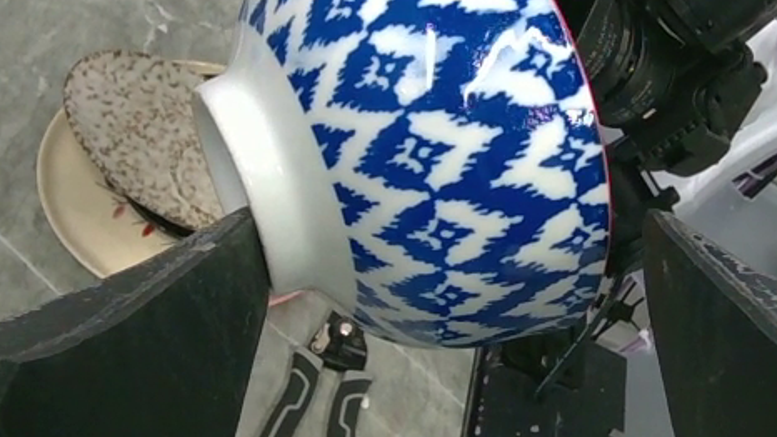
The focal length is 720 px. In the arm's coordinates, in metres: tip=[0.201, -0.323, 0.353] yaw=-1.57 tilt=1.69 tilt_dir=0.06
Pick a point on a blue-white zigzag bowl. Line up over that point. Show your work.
Blue-white zigzag bowl: at (401, 130)
Going straight down, the gripper lands at: (460, 224)
Gap right in the picture ≈ -0.021 m
Gap up in the picture ≈ -0.002 m
Picture right, in the arm's axes = (cos(yaw), sin(yaw)) = (cos(-1.57), sin(-1.57)) = (0.001, -1.000)
Picture up, in the arm's axes = (-sin(yaw), cos(yaw)) = (1.000, 0.001)
Move = gap right × picture right + gap up × picture up = -0.021 × (0.001, -1.000) + (-0.002) × (1.000, 0.001) = (-0.002, 0.021) m
Goal = tip + move = (0.201, -0.323) + (-0.002, 0.021) = (0.199, -0.302) m
Length of the move = √((-0.002)² + 0.021²) = 0.021 m
Lined up before the move (within 0.02 m)? 0.021 ≥ 0.02, so no
